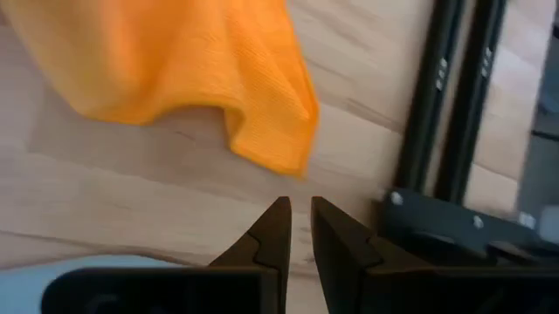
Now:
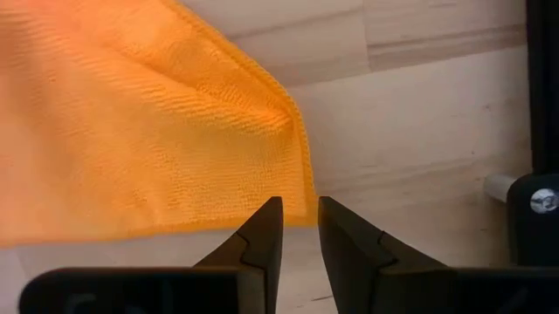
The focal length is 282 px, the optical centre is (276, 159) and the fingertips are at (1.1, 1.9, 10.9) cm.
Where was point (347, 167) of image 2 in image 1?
[314, 151]
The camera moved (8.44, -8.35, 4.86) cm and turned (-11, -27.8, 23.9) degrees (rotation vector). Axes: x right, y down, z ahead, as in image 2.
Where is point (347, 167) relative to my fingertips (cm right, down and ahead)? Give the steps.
Match in image 1: (314, 151)
Lens distortion: small
Without the rotation = (314, 151) rotated by (11, 27.8, -23.9) degrees = (455, 37)
Shift in y = 37 - 167 = -130 px
Pixels from centre = 37 - 159 = -122 px
Depth = (focal length * move down - pixels from centre * move ahead) / shift = (282 * (-8.35) - (-122) * 4.86) / (-130) = (-2354.7 - (-592.92)) / (-130) = -1761.78 / (-130) = 13.6 cm
Right of the camera = (x - centre x) * depth / focal length = (347 - 276) * 13.6 / 282 = 3.4 cm
Down from the camera = (y - centre y) * depth / focal length = (167 - 159) * 13.6 / 282 = 0.4 cm
Offset = (right, down, depth) - fingertips = (3.4, 0.4, 13.6) - (1.1, 1.9, 10.9) = (2.3, -1.5, 2.7) cm
Would closing now pinch that exact spot? no
